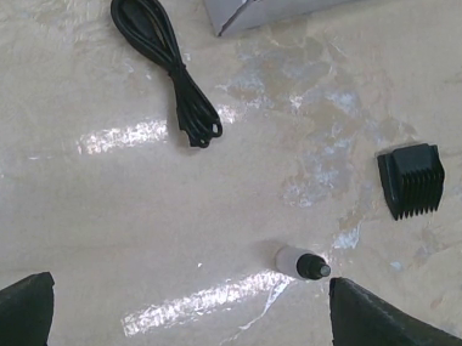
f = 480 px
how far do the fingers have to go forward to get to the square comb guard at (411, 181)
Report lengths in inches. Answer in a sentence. The square comb guard at (411, 181) lies ahead of the gripper tips, along the gripper axis, by 6.6 inches.
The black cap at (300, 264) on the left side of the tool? No.
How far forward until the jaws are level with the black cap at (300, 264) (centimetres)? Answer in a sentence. Only counting the approach direction, the black cap at (300, 264) is forward of the fingertip plane by 9.4 centimetres.
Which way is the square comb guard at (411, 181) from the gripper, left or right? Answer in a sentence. To line up with the square comb guard at (411, 181), the gripper must shift right.
